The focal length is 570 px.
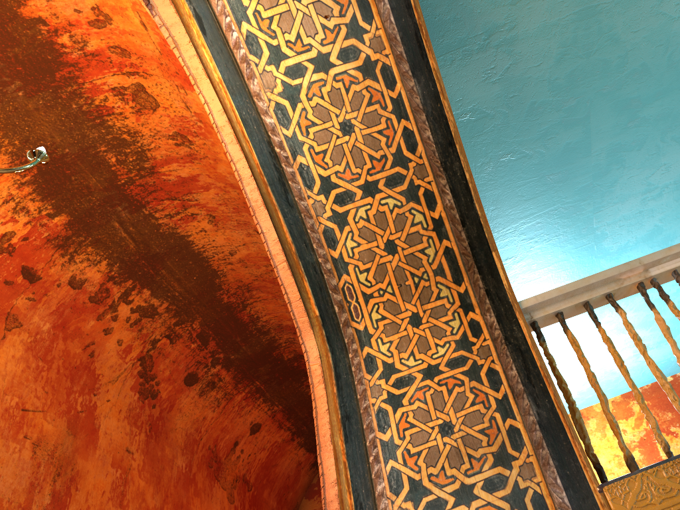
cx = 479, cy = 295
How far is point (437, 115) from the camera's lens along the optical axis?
10.3 ft

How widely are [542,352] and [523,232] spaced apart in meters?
1.83

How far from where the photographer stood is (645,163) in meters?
4.55

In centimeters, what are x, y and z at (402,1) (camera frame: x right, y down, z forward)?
(-41, -152, 292)

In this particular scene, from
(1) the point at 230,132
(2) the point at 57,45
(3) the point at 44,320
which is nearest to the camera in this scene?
(1) the point at 230,132

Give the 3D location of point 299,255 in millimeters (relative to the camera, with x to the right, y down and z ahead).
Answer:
(-1003, -224, 3202)

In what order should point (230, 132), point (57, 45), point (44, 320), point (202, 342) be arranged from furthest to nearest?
point (202, 342) → point (44, 320) → point (57, 45) → point (230, 132)

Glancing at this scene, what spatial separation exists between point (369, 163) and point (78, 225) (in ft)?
8.37

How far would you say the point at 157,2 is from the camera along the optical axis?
2712 millimetres

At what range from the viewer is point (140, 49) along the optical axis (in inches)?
138

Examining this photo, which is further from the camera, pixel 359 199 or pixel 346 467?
pixel 359 199

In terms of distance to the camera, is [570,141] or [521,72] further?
[570,141]

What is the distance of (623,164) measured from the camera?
449 centimetres

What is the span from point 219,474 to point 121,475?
1.49 metres

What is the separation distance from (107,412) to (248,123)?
2876 mm

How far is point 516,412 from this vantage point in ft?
9.00

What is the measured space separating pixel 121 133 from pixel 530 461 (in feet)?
12.0

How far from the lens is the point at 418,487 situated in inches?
102

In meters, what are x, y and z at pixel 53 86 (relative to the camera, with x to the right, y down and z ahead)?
(-2.75, -1.35, 3.65)

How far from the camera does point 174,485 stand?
5.01 metres

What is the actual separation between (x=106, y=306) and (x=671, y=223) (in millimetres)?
4818

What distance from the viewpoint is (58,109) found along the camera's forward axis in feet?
12.3

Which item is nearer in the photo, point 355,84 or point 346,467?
point 346,467
